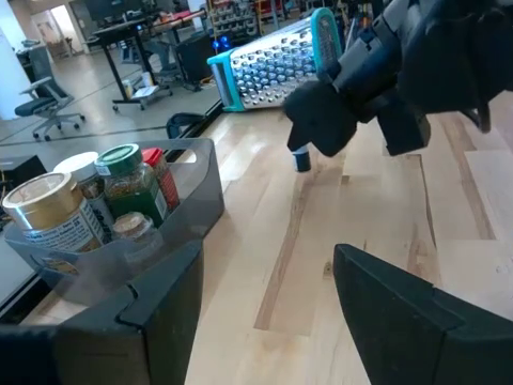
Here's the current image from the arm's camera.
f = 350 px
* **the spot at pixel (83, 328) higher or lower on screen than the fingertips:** Lower.
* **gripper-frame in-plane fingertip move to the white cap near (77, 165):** 16.5 cm to the left; 3.0 cm down.
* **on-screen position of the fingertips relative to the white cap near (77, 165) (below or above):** Below.
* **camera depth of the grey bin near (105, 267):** 27.4 cm.
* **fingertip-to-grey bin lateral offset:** 11.6 cm to the left.
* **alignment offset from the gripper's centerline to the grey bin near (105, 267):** 11.6 cm to the left; 9.2 cm down.
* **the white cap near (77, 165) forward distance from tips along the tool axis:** 22.4 cm.
